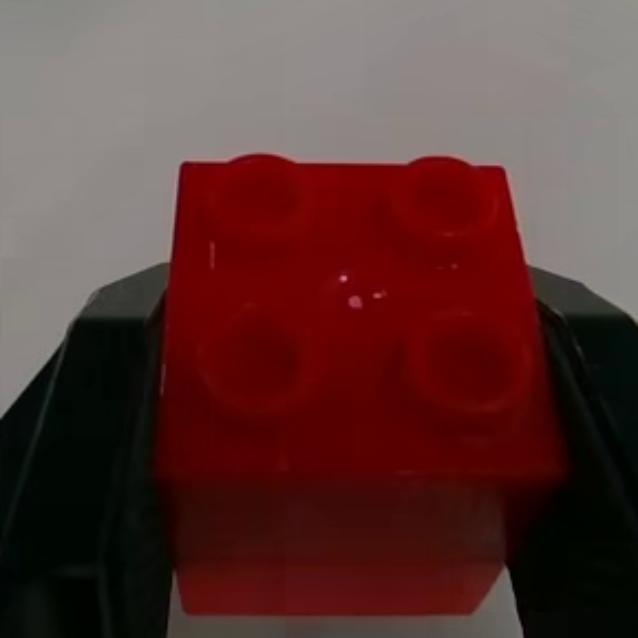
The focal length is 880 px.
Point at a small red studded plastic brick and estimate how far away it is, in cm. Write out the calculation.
Pixel: (343, 378)
Edges: (162, 385), (546, 385)
Apparent span = 546 - 162 = 384 px
Actual span: about 3.1 cm
Distance from the camera = focal length * actual span / apparent span = 880 * 3.1 / 384 = 7.1 cm
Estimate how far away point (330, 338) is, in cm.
7.2
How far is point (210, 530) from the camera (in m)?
0.073
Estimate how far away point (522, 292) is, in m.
0.075
